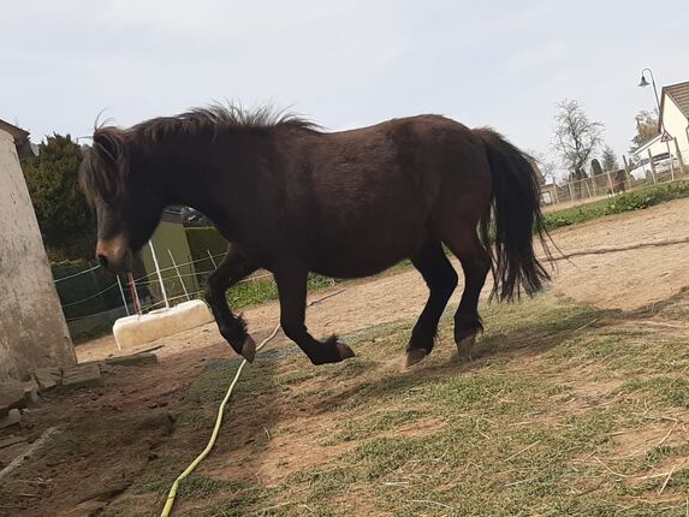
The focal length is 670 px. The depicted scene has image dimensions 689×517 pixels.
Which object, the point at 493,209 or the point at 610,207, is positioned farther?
the point at 610,207

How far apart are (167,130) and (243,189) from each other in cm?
70

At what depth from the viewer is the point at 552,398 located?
124 inches

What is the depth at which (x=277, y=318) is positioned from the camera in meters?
12.5

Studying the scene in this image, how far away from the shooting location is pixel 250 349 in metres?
4.86

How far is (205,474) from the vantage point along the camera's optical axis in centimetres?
321

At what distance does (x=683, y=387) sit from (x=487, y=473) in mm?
1023

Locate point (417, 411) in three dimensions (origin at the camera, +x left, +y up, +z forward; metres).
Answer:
(-0.37, -0.78, 3.42)

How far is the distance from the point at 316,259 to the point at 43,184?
70.8 feet

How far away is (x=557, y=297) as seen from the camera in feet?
21.3

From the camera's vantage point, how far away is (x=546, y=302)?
6368 mm

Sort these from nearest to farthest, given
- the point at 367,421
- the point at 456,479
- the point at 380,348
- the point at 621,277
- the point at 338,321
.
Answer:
the point at 456,479 < the point at 367,421 < the point at 380,348 < the point at 621,277 < the point at 338,321

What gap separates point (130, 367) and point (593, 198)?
2955cm

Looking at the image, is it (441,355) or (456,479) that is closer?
(456,479)

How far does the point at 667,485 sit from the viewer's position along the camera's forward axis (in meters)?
2.00

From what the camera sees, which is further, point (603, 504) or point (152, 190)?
point (152, 190)

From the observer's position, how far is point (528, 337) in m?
4.79

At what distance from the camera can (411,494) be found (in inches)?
93.3

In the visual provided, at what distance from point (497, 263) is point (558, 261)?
5.59 metres

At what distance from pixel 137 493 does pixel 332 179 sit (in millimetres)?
2386

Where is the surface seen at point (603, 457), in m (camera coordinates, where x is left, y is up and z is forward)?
(-0.89, -0.68, 2.32)

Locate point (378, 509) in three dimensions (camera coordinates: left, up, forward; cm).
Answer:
(-12, -86, 232)

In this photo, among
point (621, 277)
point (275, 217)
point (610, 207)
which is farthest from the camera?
point (610, 207)
